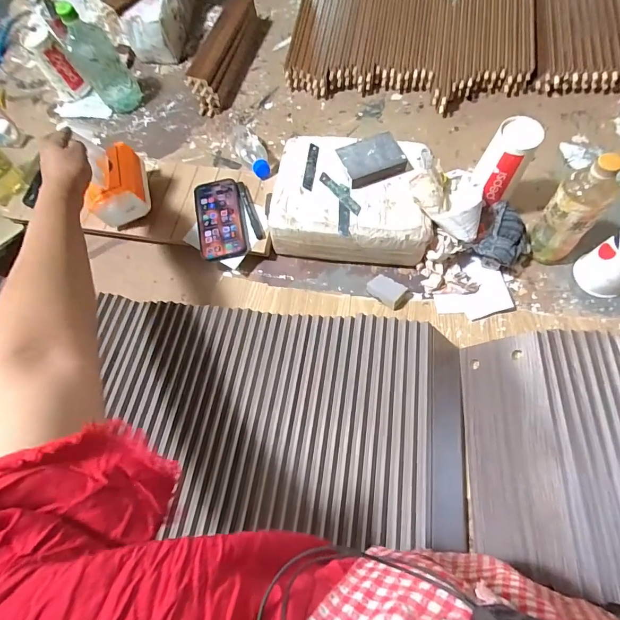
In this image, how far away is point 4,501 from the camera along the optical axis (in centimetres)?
16.9

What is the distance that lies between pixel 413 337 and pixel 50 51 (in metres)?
0.934

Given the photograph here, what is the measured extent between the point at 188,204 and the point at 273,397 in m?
0.429

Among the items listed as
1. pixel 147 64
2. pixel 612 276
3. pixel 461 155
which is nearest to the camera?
pixel 612 276

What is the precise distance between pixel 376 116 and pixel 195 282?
1.716ft

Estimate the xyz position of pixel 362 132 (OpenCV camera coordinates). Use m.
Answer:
(0.113, -0.378, 0.816)

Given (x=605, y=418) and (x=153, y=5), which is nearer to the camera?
(x=605, y=418)

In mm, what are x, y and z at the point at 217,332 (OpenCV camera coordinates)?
(-130, 32, 538)

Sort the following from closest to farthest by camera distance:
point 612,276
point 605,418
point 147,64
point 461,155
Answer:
point 605,418
point 612,276
point 461,155
point 147,64

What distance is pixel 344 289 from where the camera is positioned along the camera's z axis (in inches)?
26.50

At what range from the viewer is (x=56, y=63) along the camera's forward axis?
0.813 metres

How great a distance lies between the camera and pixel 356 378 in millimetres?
501

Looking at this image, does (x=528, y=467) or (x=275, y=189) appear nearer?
(x=528, y=467)

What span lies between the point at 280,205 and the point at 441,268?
288mm

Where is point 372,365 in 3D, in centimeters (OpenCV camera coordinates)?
(8.4, 7.4, 50.9)

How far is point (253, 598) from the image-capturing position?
0.591ft

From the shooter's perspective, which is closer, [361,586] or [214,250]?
[361,586]

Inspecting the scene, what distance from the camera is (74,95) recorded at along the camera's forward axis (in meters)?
0.883

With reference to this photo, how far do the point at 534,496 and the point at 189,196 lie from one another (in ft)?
2.337

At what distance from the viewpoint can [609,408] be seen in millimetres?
465

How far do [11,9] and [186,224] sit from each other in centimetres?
87.9

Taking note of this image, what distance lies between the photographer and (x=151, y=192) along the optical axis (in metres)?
0.734

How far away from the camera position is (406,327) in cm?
53.1
